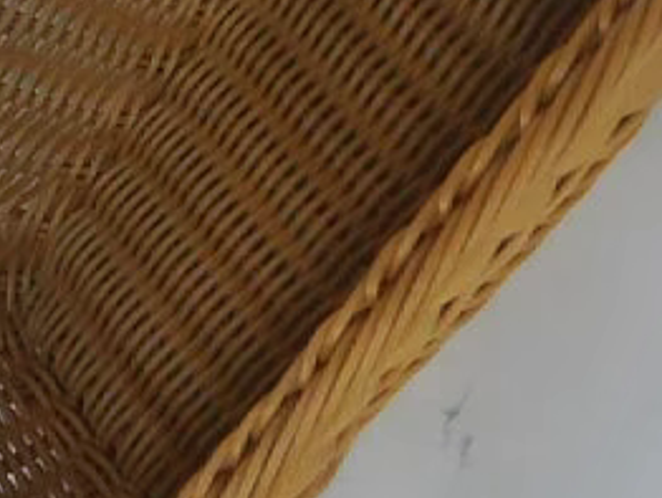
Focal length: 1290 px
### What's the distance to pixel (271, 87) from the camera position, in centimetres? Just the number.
37.5

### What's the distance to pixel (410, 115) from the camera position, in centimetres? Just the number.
34.7

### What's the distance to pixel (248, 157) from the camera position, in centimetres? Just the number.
37.8

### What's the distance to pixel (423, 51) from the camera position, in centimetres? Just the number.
34.6

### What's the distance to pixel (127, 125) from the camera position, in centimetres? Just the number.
40.0

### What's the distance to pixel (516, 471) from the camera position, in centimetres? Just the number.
32.4

